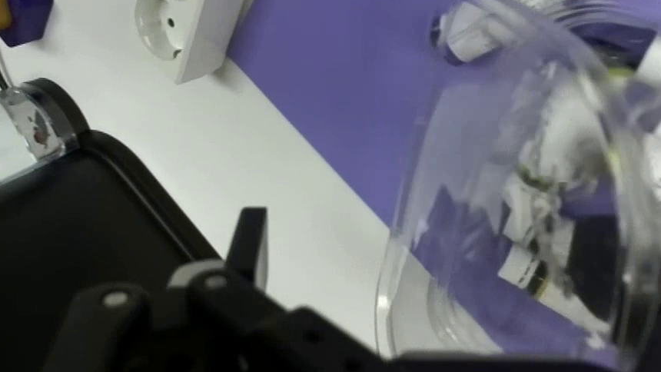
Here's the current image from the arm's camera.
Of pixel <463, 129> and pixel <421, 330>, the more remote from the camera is pixel <421, 330>.
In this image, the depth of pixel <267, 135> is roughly 0.369 m.
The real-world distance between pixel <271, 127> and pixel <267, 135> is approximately 0.008 m.
